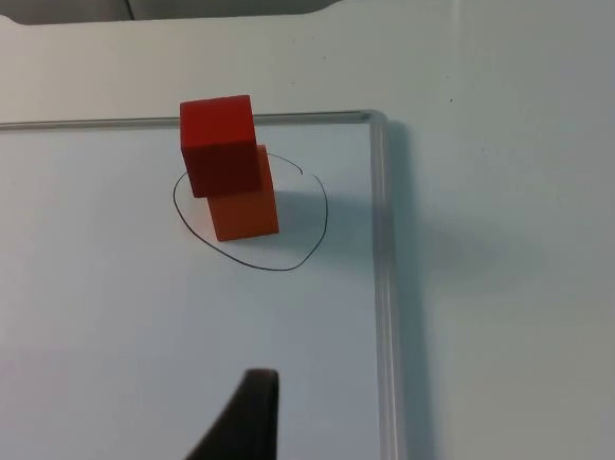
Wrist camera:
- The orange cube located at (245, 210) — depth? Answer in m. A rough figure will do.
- 0.47 m.
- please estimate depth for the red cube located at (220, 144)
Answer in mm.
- 425 mm.
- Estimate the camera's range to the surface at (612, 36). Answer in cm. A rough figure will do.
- 65 cm.
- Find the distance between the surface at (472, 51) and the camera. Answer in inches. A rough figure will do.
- 26 in.
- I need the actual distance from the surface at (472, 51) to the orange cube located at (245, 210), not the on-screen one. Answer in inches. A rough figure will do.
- 13 in.
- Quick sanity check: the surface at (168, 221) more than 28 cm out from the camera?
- Yes.
